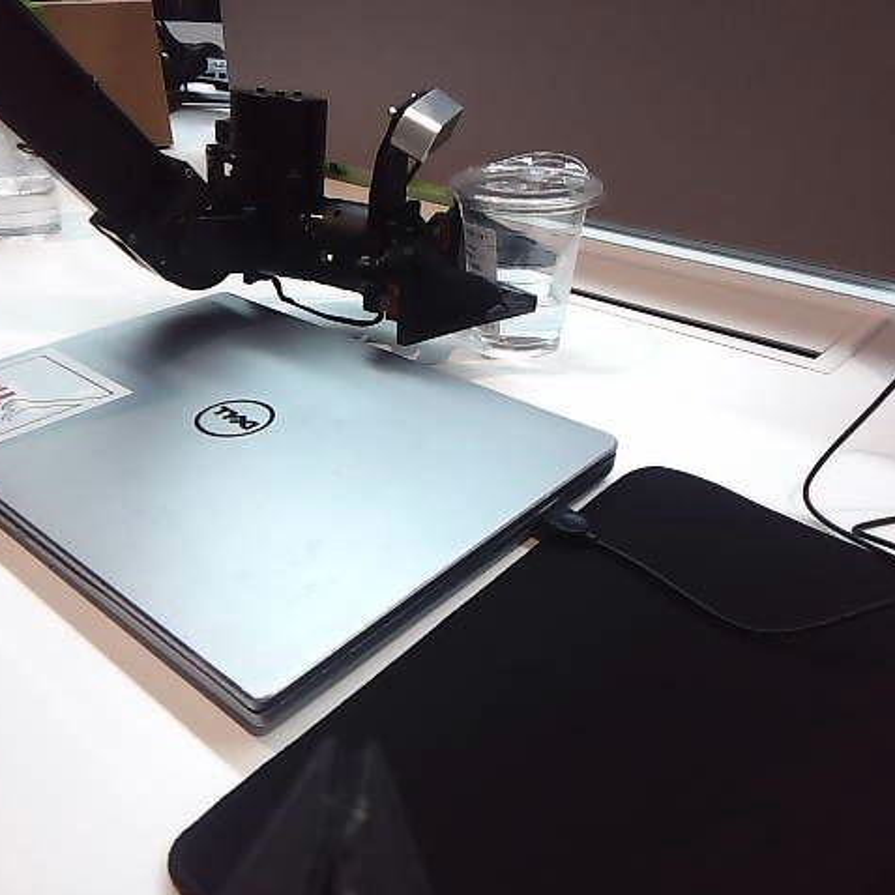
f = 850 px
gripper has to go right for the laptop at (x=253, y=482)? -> nope
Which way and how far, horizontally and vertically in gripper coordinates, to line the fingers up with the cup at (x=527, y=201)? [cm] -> 5.5 centimetres right, then 5.7 centimetres down
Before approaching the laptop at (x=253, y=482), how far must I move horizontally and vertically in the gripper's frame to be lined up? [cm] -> 7.7 centimetres left, then 13.3 centimetres down
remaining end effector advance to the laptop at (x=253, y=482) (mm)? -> 255 millimetres
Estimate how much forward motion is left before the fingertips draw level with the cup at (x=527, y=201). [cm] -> 44.0 centimetres
